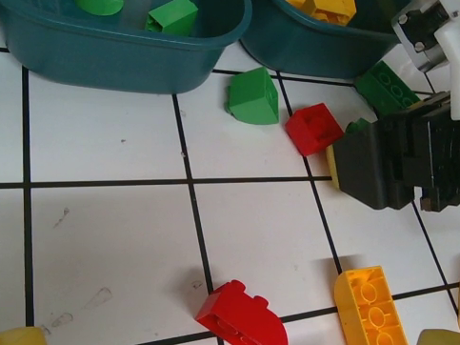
Q1. If the robot was trying to centre the yellow lego at <372, 329>, did its aim overshoot to the right?
A1. no

Q2. A gripper sweeps horizontally across the image from the right edge to the left edge. Which does it pass first, the yellow lego at <372, 329> or the green brick at <251, 103>?
A2. the yellow lego

